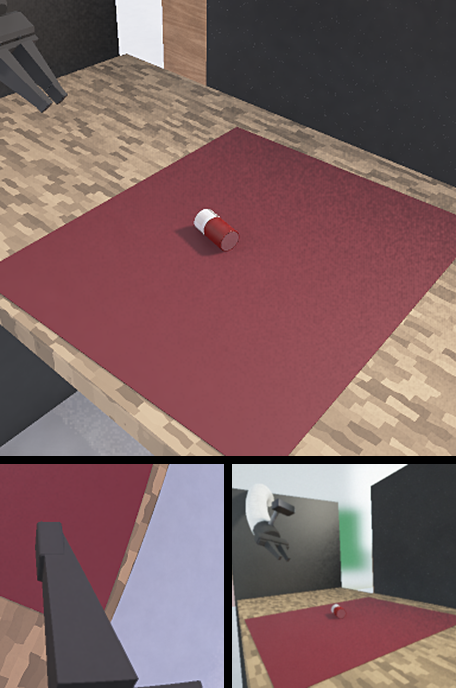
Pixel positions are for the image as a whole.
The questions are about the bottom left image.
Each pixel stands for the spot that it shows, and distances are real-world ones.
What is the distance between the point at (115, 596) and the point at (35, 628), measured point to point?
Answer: 72 mm
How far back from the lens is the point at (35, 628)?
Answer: 297 mm
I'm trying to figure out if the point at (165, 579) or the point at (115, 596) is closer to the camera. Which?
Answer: the point at (115, 596)
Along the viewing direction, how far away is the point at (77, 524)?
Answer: 312 mm
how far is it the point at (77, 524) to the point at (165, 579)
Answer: 964 mm
